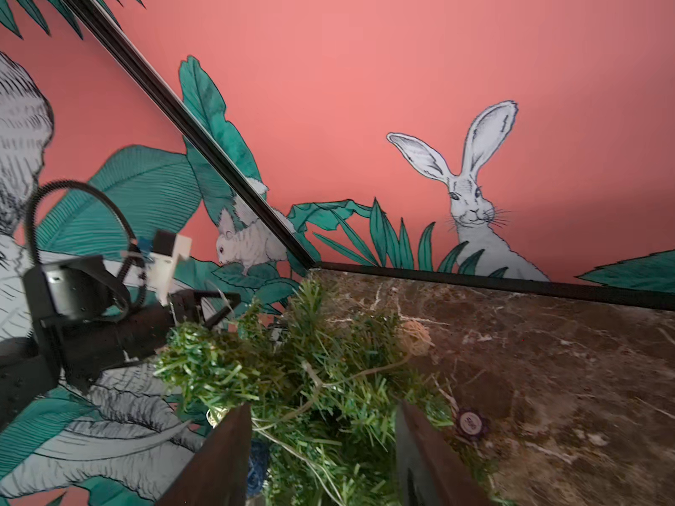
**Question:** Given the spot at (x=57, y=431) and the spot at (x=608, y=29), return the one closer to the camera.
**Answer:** The spot at (x=608, y=29).

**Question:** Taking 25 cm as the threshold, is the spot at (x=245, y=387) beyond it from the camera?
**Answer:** No.

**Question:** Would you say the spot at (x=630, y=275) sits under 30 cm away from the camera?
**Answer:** No.

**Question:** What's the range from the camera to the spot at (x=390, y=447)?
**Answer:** 18.5 cm.

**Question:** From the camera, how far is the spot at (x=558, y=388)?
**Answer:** 37.7 cm.

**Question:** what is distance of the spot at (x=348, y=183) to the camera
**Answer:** 56.4 cm.

